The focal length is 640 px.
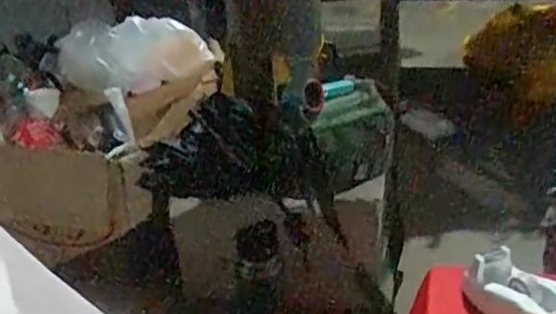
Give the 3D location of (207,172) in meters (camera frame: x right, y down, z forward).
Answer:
(-0.128, 0.028, 1.183)

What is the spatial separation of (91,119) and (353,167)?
56.4 cm

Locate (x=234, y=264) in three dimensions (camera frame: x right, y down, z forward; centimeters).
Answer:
(-8.2, 20.3, 120.7)

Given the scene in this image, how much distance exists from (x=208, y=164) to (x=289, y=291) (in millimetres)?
275

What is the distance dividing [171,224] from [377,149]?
432 mm

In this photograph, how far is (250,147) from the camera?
1.136 metres

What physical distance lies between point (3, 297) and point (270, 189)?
3.028ft

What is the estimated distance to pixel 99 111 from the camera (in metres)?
1.342

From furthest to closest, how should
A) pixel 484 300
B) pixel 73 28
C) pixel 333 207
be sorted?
pixel 73 28 > pixel 333 207 > pixel 484 300

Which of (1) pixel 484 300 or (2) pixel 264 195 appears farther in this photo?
(2) pixel 264 195

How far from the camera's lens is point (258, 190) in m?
1.143

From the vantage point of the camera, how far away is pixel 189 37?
1.301m

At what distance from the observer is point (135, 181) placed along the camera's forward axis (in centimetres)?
127.1

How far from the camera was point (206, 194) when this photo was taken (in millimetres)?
1189

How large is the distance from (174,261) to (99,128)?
0.314 m

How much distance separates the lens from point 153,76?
133.5 cm

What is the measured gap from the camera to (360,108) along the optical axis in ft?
3.581

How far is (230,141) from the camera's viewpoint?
1.153 metres

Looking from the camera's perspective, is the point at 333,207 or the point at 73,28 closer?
the point at 333,207

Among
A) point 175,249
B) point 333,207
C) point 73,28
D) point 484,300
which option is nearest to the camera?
point 484,300

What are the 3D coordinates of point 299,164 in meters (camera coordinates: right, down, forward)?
(0.038, 0.013, 1.111)

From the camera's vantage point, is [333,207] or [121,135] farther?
[121,135]

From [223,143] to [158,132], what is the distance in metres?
0.162
